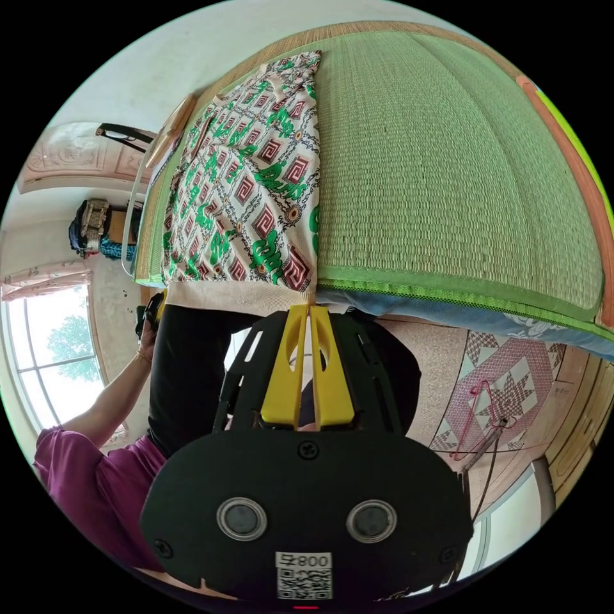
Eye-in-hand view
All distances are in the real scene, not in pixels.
The Euclidean distance from the spot at pixel (242,438) to the spot at pixel (449,257) measures 190 mm.
From the lens, the spot at pixel (449,257) is about 128 mm away.
The camera depth at the spot at pixel (339,231) is 179 mm.
The camera sees the spot at pixel (419,196) at a depth of 136 mm.
